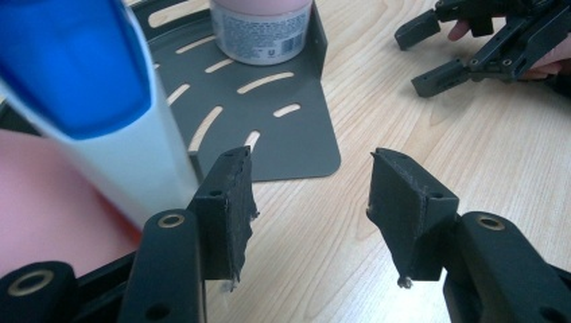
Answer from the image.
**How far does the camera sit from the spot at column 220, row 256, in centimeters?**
7.7 cm.

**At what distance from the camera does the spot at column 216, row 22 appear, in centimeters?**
25.5 cm.

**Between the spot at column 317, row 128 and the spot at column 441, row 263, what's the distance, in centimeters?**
16.9 cm.

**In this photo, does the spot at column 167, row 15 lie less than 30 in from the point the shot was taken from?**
Yes.

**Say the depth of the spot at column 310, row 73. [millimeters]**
273 mm.

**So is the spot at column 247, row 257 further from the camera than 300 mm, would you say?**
No.

